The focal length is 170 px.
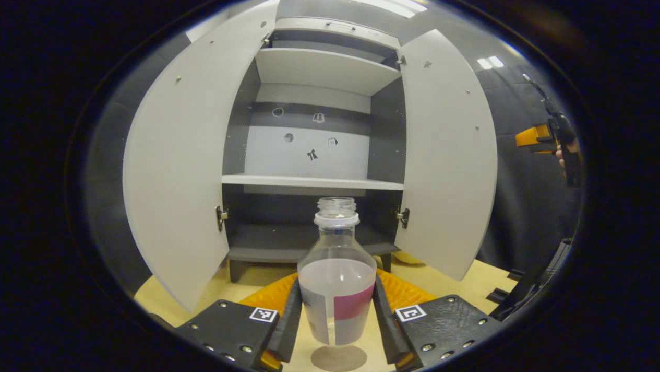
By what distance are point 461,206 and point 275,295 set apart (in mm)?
346

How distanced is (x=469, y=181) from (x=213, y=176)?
0.507 m

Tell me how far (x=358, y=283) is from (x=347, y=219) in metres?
0.053

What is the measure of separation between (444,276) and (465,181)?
0.407 m

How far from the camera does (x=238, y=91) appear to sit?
341mm

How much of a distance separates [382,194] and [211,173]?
0.504 metres

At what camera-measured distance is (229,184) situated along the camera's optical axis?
385 millimetres

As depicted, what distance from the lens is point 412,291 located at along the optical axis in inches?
3.44

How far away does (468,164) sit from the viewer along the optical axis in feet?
0.801

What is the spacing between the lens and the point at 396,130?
1.676ft

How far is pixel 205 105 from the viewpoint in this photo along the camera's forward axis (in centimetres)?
19.4

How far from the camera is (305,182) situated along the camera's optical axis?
0.353 metres

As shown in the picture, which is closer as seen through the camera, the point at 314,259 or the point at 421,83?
the point at 314,259

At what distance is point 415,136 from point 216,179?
1.673 feet

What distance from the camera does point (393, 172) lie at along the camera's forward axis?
53.3 cm

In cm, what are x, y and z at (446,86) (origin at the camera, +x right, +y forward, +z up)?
(28.6, 26.4, 28.0)

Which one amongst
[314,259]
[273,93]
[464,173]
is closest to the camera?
[314,259]

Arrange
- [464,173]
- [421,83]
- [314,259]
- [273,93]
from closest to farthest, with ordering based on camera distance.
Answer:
[314,259]
[464,173]
[421,83]
[273,93]

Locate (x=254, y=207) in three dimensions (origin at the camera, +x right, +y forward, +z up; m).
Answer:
(-0.282, 0.577, -0.091)

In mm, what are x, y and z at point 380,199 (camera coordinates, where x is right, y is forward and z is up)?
(175, 563, -52)

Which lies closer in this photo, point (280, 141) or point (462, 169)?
point (462, 169)

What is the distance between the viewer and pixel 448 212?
284mm
